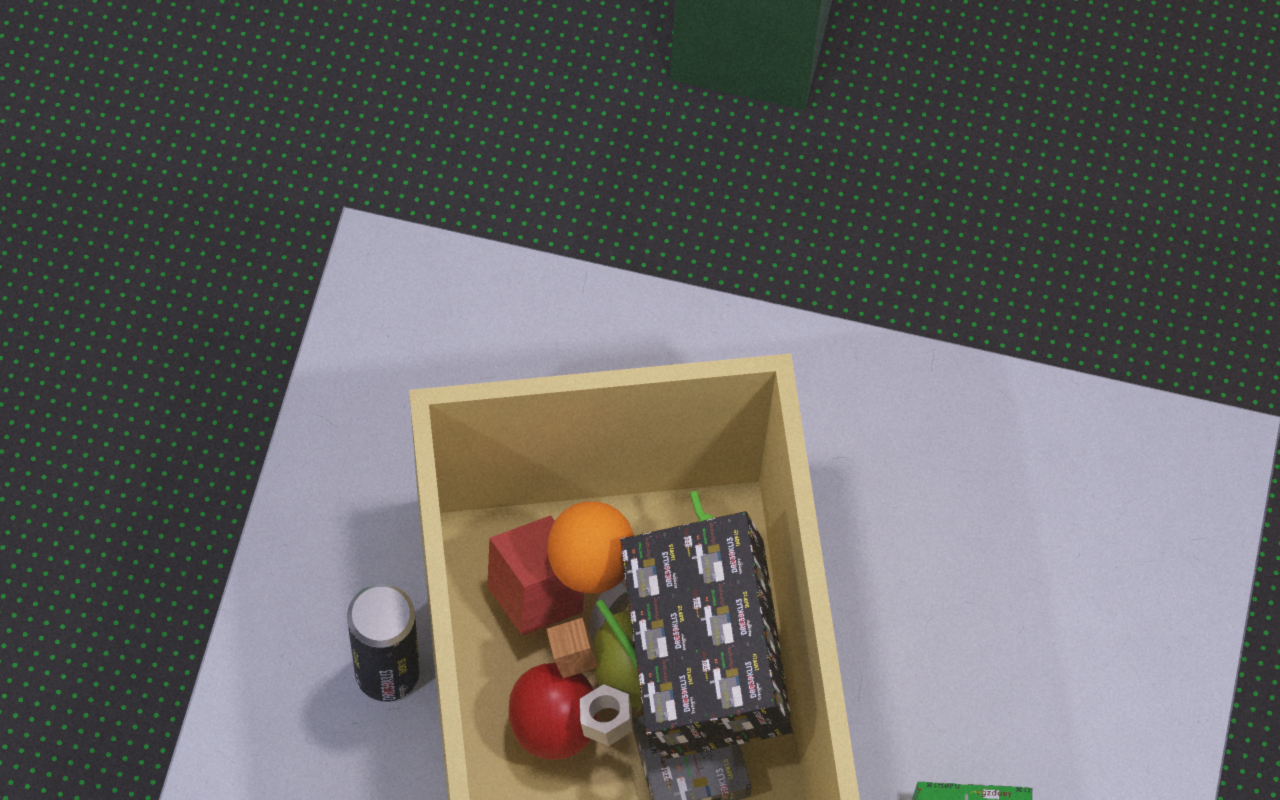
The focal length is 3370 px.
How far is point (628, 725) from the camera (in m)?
2.642
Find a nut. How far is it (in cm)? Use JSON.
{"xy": [599, 703], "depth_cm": 265.9}
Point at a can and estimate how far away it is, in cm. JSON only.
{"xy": [384, 642], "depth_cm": 262.1}
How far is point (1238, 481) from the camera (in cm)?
284.5
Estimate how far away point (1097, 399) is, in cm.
287.3
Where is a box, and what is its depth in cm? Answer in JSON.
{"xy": [705, 636], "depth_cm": 257.3}
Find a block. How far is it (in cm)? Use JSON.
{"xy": [572, 648], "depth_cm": 264.8}
